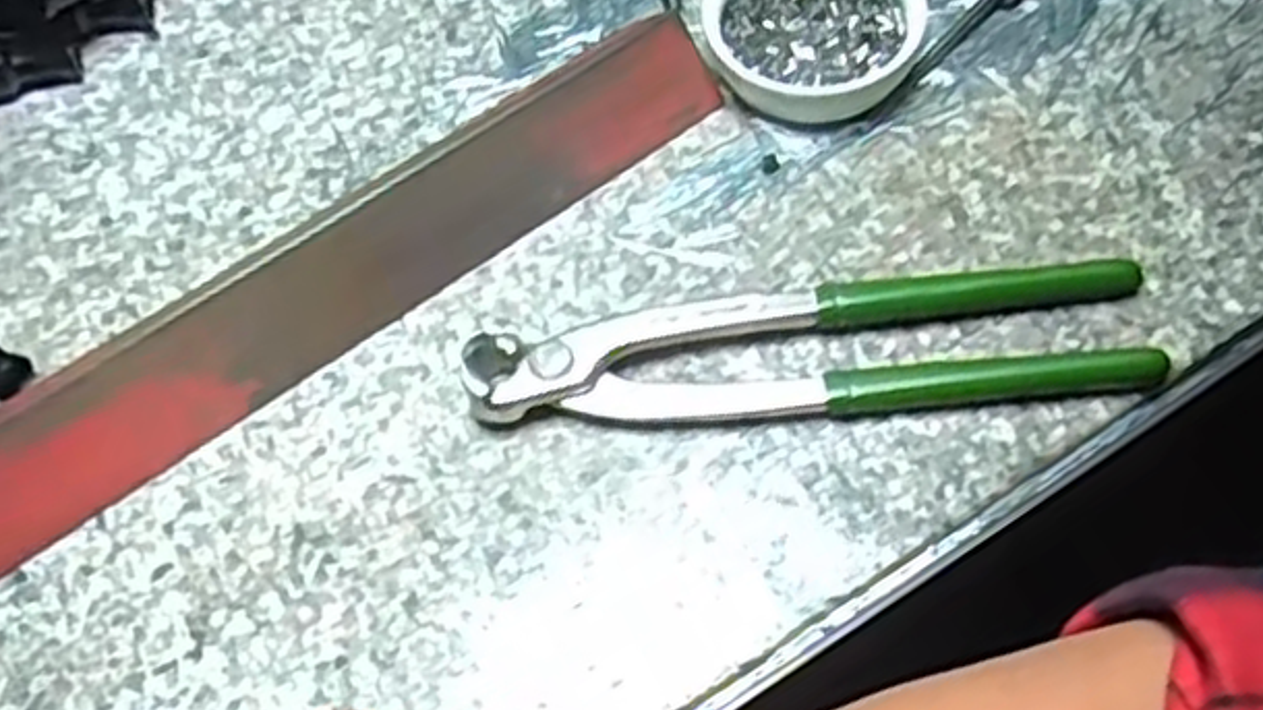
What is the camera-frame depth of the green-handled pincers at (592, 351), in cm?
38.3
